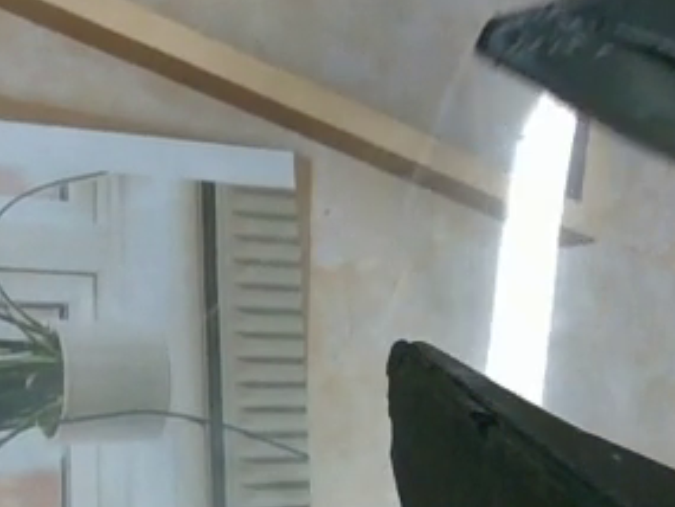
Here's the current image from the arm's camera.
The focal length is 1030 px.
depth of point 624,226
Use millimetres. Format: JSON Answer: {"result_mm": 575}
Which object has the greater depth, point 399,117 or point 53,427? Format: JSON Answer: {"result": "point 399,117"}
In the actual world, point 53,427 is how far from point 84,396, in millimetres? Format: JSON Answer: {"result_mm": 17}
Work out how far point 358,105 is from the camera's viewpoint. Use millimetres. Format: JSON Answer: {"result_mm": 456}
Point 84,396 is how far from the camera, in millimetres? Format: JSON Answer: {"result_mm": 376}
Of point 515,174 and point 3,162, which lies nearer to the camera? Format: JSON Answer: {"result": "point 3,162"}
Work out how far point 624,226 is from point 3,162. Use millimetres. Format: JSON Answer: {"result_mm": 336}
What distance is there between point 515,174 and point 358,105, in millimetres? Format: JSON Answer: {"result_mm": 111}
